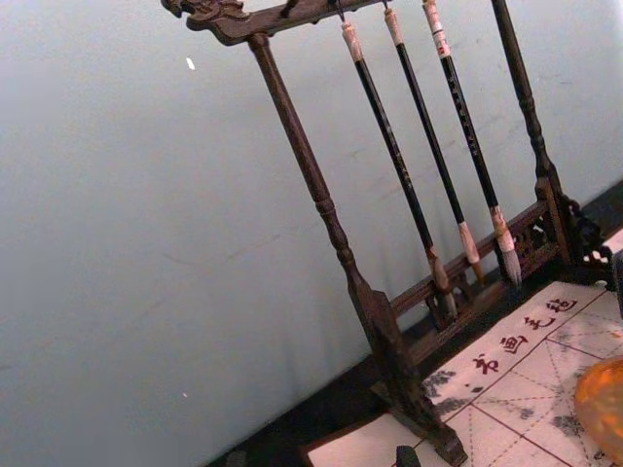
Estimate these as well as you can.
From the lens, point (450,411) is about 275 mm away.
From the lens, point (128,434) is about 340 mm away.
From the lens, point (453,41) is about 400 mm away.
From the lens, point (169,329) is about 339 mm away.
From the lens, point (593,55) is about 473 mm away.
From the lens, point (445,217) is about 428 mm away.
